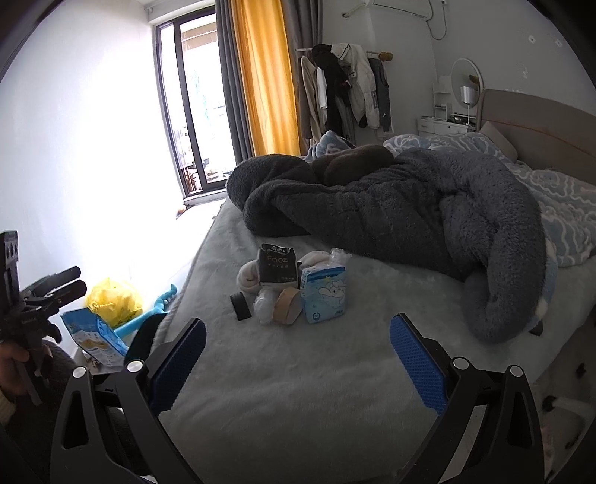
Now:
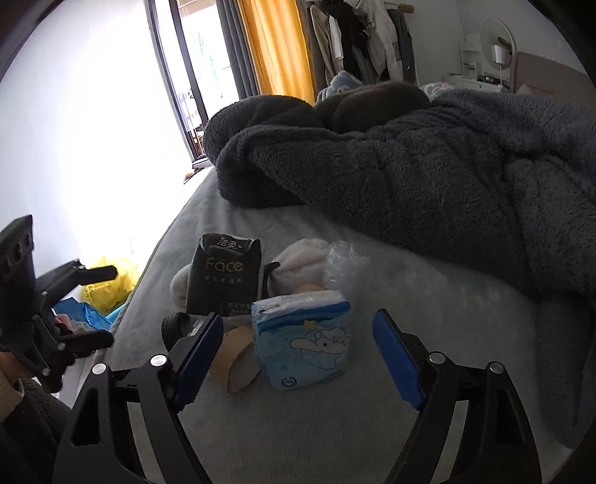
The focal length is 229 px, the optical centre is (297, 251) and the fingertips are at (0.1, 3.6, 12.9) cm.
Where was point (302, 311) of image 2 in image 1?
[324, 270]
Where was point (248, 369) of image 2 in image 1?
[295, 309]
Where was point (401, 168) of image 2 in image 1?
[369, 209]
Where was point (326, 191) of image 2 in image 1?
[323, 225]
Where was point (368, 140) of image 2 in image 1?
[349, 192]
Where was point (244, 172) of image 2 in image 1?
[266, 211]
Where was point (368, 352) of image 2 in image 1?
[356, 302]
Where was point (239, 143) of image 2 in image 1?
[266, 192]
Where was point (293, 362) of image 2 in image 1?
[319, 303]
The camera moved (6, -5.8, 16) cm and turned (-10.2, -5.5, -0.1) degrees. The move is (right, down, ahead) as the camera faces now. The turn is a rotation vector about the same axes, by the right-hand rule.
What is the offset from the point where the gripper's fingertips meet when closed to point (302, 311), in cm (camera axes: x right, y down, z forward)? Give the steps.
Match in image 1: (324, 270)
Lens distortion: small
Corrected for the turn = (324, 270) rotated by (10.2, 5.5, 0.1) degrees = (347, 229)
Shift in y = 229 - 311 = -82 px
Pixels from centre = 229 - 251 = -22 px
Depth = (focal length * move down - pixels from centre * move ahead) / shift = (229 * (-5.8) - (-22) * 16) / (-82) = (-1328.2 - (-352)) / (-82) = -976.2 / (-82) = 11.9 cm
Right of the camera = (x - centre x) * depth / focal length = (302 - 297) * 11.9 / 229 = 0.3 cm
Down from the camera = (y - centre y) * depth / focal length = (311 - 251) * 11.9 / 229 = 3.1 cm
Offset = (right, down, depth) - fingertips = (0.3, 3.1, 11.9) - (0.1, 3.6, 12.9) = (0.2, -0.5, -1.0) cm
Between the fingers? yes
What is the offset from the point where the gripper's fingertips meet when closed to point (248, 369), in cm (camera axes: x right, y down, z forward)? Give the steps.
Match in image 1: (295, 309)
Lens distortion: too large to triangulate
Depth ≈ 14.1 cm
Right of the camera ≈ -3.4 cm
Down from the camera ≈ 8.2 cm
Offset = (right, down, depth) - fingertips = (-3.4, 8.2, 14.1) - (0.1, 3.6, 12.9) = (-3.5, 4.6, 1.2) cm
Between the fingers? no
